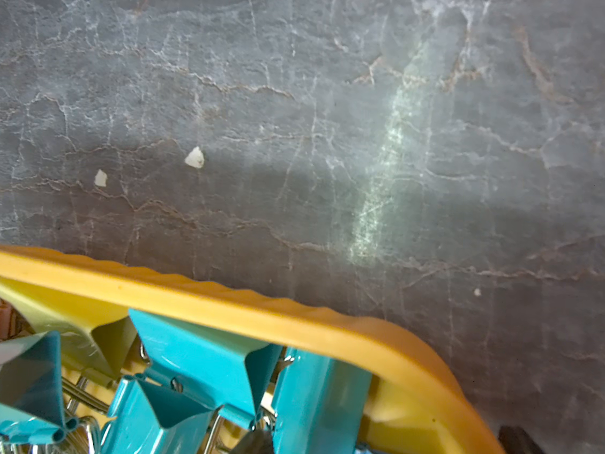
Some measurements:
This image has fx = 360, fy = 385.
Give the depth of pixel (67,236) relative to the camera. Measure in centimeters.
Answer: 19.9 cm
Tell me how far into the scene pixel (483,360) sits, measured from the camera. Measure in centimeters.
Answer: 12.3 cm
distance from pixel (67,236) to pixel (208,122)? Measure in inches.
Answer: 3.5 in
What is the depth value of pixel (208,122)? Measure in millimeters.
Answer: 172 mm
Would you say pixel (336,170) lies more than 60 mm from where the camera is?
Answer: Yes
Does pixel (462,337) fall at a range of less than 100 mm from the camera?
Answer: No
